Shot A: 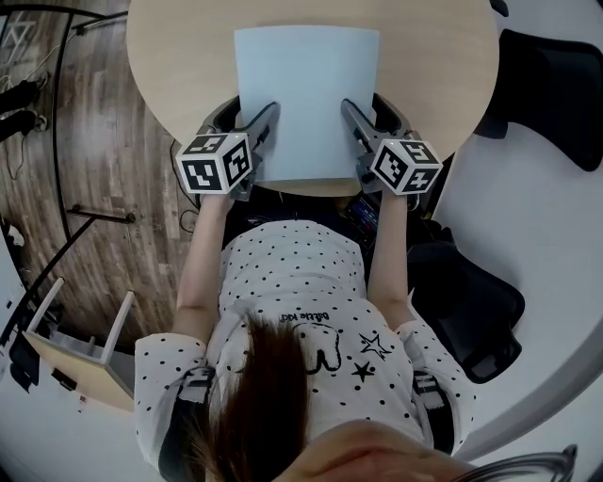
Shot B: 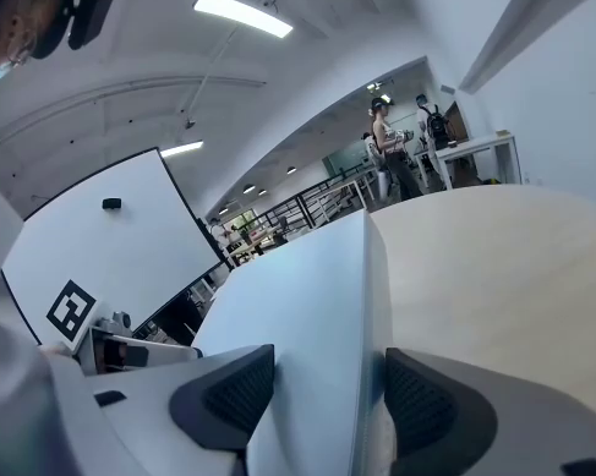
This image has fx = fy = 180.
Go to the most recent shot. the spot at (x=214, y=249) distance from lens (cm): 119
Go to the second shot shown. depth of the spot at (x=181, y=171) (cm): 538
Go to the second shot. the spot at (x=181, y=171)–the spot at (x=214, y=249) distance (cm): 570
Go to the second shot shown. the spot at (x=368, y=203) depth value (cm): 432
